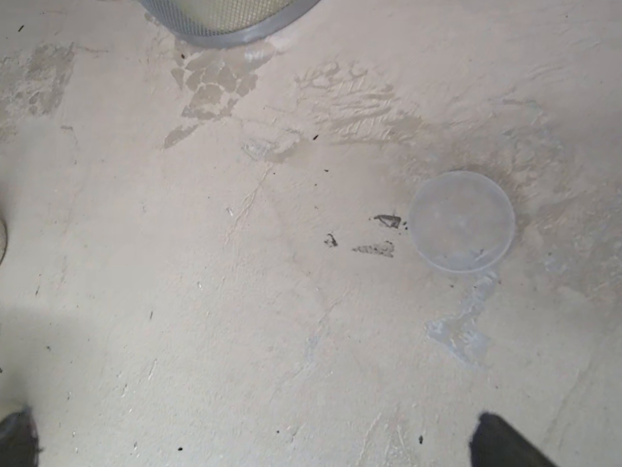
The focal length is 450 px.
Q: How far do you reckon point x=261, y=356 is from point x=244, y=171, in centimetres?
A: about 12.3 cm
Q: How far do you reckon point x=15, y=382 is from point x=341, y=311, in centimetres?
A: about 27.5 cm
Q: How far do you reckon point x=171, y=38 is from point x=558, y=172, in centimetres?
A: about 31.8 cm
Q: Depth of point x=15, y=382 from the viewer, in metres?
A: about 0.345 m
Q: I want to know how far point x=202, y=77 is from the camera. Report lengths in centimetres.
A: about 36.1 cm
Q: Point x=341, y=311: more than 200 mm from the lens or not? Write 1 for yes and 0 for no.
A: 1
